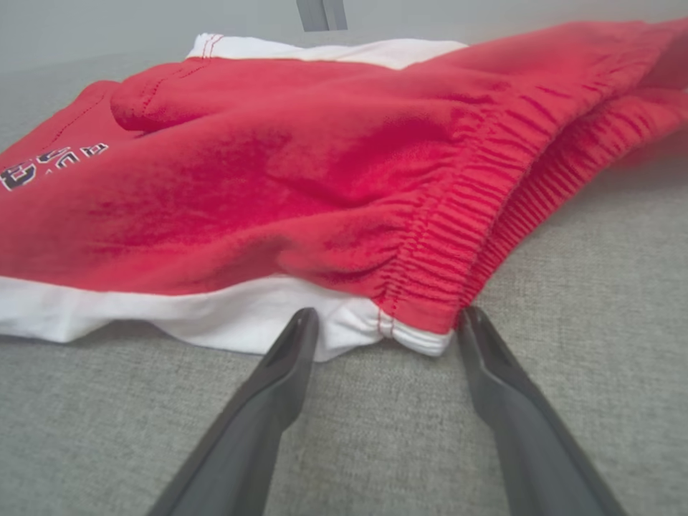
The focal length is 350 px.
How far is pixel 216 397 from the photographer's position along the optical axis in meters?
0.10

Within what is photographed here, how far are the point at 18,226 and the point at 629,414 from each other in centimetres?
17.9

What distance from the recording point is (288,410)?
8.2 cm

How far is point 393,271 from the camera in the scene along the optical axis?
0.09m

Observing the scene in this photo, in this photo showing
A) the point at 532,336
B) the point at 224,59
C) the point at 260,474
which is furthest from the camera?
the point at 224,59

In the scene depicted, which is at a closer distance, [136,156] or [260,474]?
[260,474]

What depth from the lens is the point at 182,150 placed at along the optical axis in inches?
4.14

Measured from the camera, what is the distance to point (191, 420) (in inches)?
4.04

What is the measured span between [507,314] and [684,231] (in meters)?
0.07

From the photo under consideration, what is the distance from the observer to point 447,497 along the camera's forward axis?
0.08 metres

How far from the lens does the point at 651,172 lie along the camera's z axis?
0.402 ft

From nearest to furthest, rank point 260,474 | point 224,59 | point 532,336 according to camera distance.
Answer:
1. point 260,474
2. point 532,336
3. point 224,59

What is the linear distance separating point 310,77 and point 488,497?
160 mm

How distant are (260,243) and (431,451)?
0.225 feet

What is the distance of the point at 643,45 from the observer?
0.346 ft

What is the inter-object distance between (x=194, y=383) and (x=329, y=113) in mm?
86

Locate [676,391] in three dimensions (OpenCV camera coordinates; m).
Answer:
(0.085, 0.034, 0.080)

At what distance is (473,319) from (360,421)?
40 millimetres

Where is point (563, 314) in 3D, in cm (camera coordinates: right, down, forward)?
(6.4, 1.7, 9.7)

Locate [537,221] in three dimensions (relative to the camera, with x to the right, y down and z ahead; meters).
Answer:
(0.062, -0.012, 0.108)

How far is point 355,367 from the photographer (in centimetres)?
10.0

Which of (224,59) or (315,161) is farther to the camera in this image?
(224,59)

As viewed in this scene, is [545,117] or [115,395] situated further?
[115,395]
